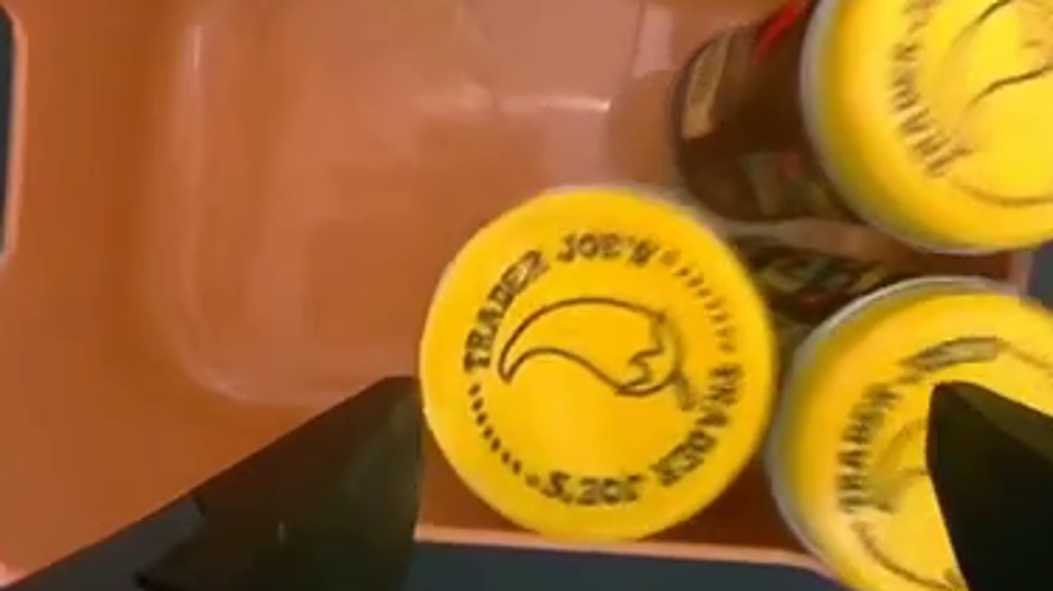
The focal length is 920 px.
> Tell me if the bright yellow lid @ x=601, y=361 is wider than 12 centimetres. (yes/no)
no
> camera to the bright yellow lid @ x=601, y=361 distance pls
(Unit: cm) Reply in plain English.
The bright yellow lid @ x=601, y=361 is at a depth of 12.4 centimetres.
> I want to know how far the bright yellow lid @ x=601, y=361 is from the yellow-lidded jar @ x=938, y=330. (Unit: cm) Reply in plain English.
A straight line from the bright yellow lid @ x=601, y=361 to the yellow-lidded jar @ x=938, y=330 would be 4.7 centimetres long.
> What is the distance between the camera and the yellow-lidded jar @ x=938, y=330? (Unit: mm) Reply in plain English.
From the lens, the yellow-lidded jar @ x=938, y=330 is about 126 millimetres away.
